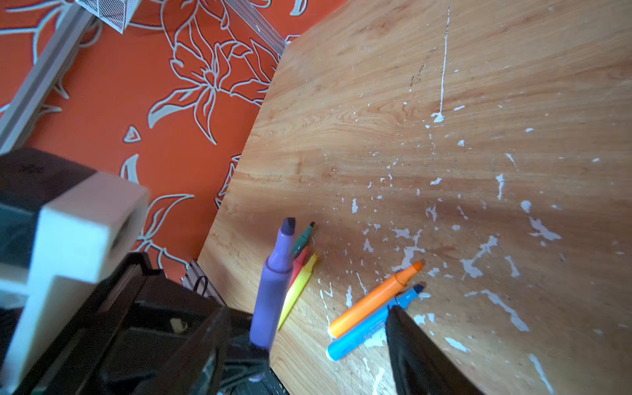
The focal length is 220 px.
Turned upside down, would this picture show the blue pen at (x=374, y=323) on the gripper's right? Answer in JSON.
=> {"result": "no"}
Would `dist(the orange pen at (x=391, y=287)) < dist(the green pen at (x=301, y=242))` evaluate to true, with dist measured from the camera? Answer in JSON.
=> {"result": "yes"}
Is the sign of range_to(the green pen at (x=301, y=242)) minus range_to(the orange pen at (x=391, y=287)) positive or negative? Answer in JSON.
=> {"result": "positive"}
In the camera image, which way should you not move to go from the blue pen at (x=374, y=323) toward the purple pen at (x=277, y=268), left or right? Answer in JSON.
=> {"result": "right"}
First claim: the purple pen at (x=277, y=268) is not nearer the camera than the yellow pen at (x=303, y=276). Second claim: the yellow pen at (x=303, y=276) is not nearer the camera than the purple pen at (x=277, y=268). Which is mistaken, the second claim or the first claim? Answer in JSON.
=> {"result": "the first claim"}
